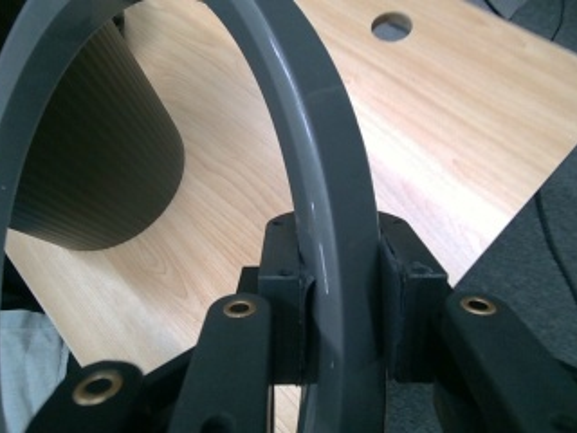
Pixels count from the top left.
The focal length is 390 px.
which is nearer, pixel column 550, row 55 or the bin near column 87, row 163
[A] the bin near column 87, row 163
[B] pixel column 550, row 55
[A] the bin near column 87, row 163
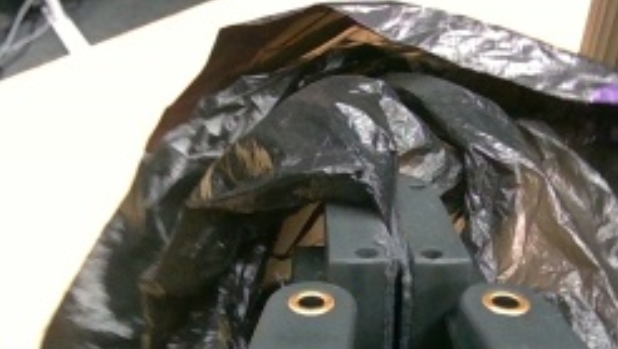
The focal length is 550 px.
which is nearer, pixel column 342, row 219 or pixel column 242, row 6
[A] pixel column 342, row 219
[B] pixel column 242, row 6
[A] pixel column 342, row 219
